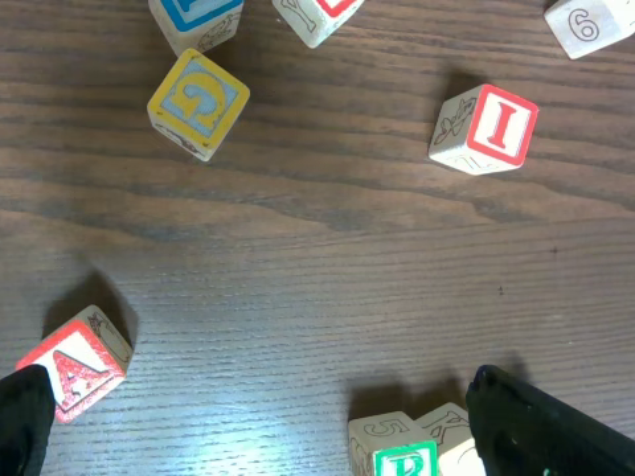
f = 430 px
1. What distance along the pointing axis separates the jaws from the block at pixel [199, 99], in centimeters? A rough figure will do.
About 10 centimeters
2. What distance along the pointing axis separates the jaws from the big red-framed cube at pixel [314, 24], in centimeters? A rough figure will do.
About 14 centimeters
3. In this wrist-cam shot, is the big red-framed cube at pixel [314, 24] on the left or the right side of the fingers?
Right
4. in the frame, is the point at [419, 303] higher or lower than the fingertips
Higher
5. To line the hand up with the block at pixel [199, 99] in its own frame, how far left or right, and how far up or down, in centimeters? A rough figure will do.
Left 2 centimeters / up 5 centimeters
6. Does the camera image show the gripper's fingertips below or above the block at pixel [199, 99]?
Below
